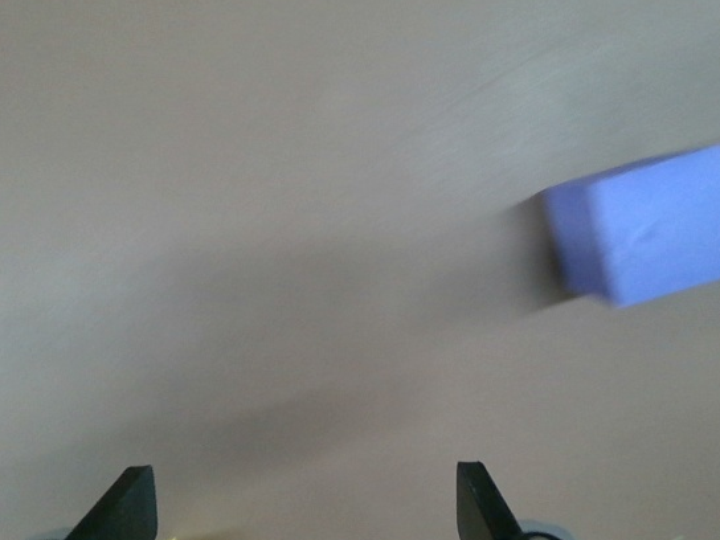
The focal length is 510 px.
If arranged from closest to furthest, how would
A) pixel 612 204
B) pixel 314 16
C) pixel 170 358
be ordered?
pixel 612 204
pixel 314 16
pixel 170 358

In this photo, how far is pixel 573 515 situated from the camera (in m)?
0.31

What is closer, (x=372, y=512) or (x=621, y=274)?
(x=621, y=274)

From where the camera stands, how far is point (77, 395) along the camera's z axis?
12.05 inches

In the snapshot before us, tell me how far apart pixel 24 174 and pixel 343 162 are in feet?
0.61

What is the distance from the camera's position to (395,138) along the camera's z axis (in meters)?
0.29

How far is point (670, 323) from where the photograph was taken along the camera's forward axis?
30.0cm

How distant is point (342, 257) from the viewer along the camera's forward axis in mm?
296

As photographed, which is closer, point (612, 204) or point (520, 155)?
point (612, 204)

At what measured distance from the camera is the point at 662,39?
28.3cm

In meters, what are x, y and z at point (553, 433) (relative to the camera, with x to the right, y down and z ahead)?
(0.116, 0.098, 0.308)

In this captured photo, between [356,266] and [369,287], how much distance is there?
0.01m

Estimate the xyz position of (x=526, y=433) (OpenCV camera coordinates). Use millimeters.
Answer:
(100, 99, 308)

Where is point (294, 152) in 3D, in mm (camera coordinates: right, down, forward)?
(-37, -66, 290)

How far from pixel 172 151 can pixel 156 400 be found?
149mm

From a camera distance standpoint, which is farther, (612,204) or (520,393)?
(520,393)

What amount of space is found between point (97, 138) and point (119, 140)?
0.01 meters

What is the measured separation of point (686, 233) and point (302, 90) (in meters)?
0.20

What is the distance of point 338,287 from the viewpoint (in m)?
0.30

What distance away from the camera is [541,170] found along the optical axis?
291mm

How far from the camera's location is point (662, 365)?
0.995 ft

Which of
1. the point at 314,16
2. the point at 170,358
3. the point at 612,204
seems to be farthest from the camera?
the point at 170,358

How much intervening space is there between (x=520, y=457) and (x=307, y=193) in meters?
0.20
